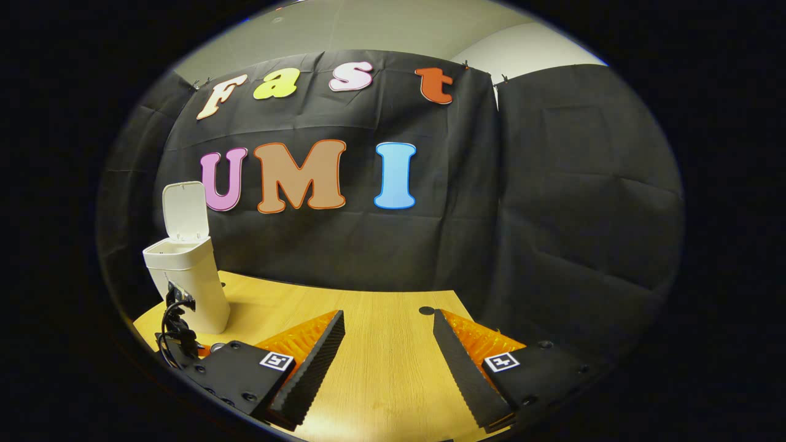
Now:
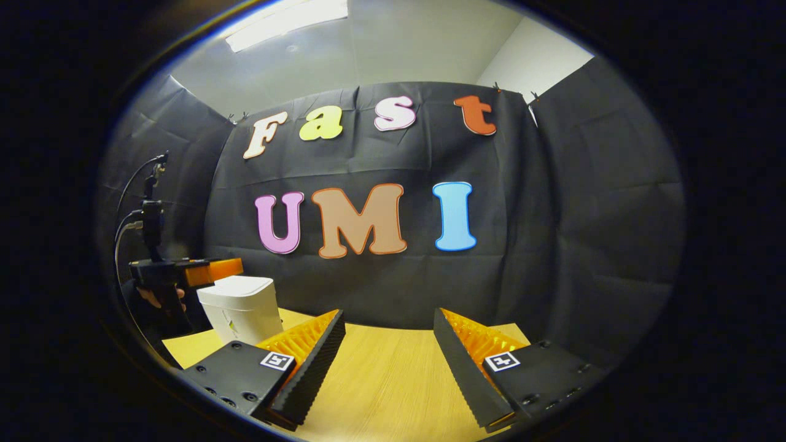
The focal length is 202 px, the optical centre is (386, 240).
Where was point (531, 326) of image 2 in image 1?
[471, 294]
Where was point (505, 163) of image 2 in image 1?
[455, 131]
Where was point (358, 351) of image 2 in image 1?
[297, 312]
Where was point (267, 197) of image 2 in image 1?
[212, 154]
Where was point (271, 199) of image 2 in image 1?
[216, 156]
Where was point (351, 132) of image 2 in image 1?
[304, 92]
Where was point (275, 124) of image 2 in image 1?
[233, 85]
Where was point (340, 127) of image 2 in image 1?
[294, 87]
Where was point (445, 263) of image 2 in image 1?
[383, 220]
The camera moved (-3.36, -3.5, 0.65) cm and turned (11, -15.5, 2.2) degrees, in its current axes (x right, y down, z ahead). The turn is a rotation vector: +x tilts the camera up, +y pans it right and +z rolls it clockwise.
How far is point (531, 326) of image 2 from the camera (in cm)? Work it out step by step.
Same point in image 1: (471, 294)
Lens distortion: too large to triangulate
Depth by eye: about 63.1 cm
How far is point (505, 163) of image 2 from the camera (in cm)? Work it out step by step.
Same point in image 1: (455, 131)
Lens distortion: too large to triangulate
Depth by eye: about 66.3 cm
